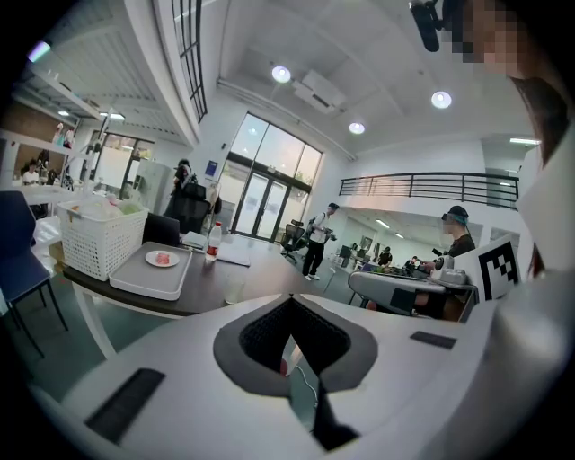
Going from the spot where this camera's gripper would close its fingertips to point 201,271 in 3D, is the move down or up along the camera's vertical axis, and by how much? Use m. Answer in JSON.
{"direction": "down", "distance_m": 0.155}

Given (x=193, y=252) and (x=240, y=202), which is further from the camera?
(x=240, y=202)

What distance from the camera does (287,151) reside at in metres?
4.660

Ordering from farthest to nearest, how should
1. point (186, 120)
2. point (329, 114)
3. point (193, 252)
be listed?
1. point (329, 114)
2. point (186, 120)
3. point (193, 252)

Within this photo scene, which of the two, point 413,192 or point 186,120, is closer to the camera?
point 186,120

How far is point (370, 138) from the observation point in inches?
164.73

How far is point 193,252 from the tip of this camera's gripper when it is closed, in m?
0.834

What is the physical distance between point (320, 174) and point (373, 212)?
243.5 centimetres

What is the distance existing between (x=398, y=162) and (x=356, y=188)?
69.64 inches

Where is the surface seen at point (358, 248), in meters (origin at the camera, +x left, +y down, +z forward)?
(-2.991, 0.892, 5.434)

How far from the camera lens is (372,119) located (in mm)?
3410

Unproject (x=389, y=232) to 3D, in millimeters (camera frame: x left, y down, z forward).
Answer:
(-3917, 178, 4618)

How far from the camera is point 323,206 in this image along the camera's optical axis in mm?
5299

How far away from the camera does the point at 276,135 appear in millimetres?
4359

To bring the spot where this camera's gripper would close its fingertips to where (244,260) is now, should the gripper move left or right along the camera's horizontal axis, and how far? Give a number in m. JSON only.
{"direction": "left", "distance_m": 0.296}

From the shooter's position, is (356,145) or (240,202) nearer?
(240,202)

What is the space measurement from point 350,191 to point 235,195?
423.8 centimetres

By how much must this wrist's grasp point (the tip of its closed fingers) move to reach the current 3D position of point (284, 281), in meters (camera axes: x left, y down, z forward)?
(0.037, 0.265, 0.657)

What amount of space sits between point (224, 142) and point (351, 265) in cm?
653.5

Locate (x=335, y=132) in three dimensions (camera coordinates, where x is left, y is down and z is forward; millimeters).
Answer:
(-1811, -3734, 4536)

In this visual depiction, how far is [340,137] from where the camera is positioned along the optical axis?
4.671 metres

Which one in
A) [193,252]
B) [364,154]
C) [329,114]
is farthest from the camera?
[364,154]

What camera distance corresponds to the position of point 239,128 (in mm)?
3757

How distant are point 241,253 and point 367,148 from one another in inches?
231.29

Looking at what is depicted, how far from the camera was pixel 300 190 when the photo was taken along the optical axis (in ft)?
16.870

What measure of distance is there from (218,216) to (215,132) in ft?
8.480

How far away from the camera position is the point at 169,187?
9.843ft
